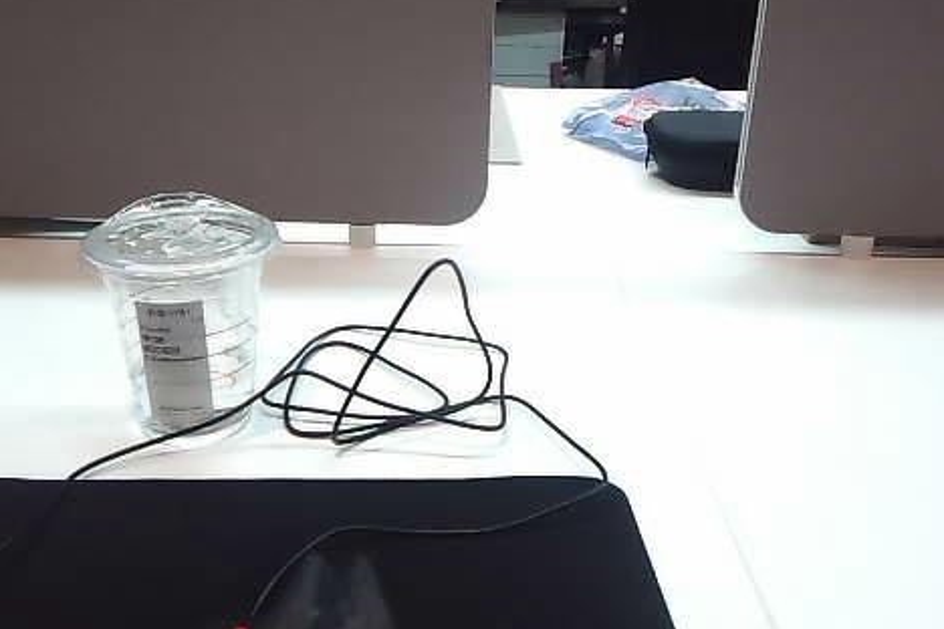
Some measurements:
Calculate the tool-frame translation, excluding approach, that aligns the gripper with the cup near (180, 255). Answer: Left 115 millimetres, down 153 millimetres
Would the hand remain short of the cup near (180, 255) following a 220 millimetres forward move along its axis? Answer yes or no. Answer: Yes
